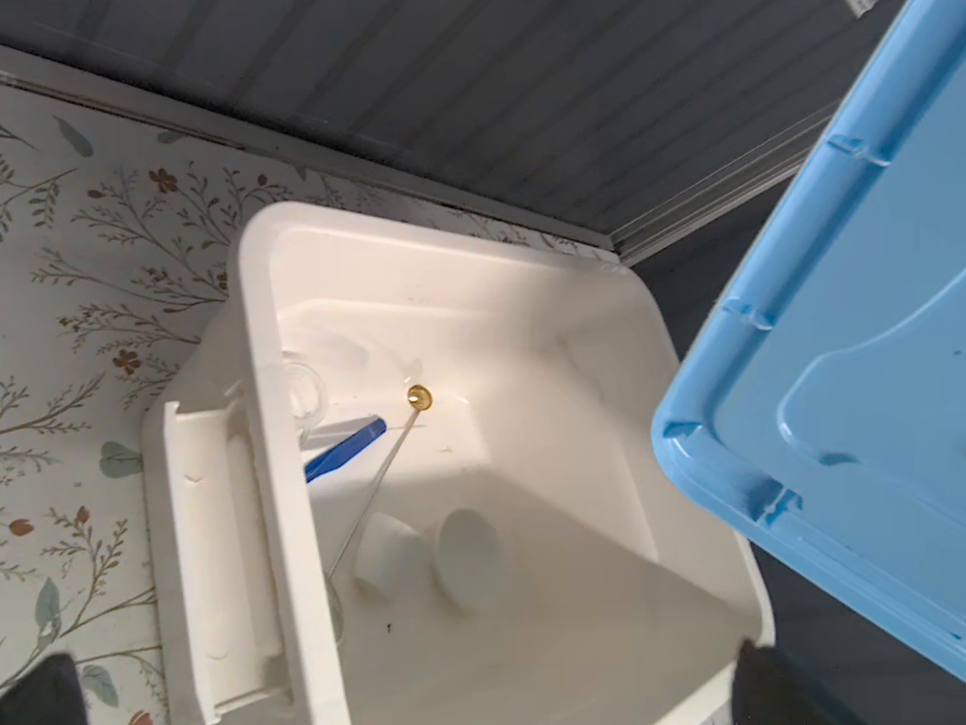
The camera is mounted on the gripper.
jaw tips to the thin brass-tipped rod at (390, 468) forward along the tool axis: 31.6 cm.
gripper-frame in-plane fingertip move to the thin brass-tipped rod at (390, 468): 0.9 cm left; 22.1 cm down.
